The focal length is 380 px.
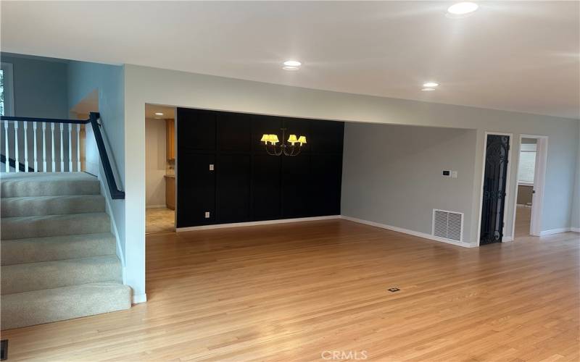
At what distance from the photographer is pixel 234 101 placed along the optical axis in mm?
4211

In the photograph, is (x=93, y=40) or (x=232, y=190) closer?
(x=93, y=40)

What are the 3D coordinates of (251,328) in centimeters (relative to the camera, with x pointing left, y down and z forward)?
(34, 132, 339)

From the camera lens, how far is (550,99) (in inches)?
208

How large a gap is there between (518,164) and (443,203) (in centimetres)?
165

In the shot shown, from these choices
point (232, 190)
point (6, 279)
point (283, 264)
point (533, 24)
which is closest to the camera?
point (533, 24)

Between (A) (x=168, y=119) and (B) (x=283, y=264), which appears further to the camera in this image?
(A) (x=168, y=119)

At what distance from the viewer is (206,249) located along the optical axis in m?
6.02

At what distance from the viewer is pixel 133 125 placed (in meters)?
3.71

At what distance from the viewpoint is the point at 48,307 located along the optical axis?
3324 millimetres

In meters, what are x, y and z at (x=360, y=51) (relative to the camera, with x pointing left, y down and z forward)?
(-0.55, -1.02, 2.97)

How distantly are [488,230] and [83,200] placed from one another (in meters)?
6.69

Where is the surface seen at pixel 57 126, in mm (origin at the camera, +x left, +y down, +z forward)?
(4588, -1081, 7488)

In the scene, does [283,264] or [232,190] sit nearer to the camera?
[283,264]

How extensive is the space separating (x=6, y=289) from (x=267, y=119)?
18.6ft

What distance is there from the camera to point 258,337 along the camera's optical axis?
3.24m

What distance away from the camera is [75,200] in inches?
178

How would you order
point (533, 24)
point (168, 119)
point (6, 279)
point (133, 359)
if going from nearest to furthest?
point (533, 24) → point (133, 359) → point (6, 279) → point (168, 119)

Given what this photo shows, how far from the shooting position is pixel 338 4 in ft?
6.69

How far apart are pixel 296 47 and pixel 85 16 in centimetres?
143

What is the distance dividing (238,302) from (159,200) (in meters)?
6.60

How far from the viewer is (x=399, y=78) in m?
4.04

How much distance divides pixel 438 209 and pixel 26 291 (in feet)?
20.7
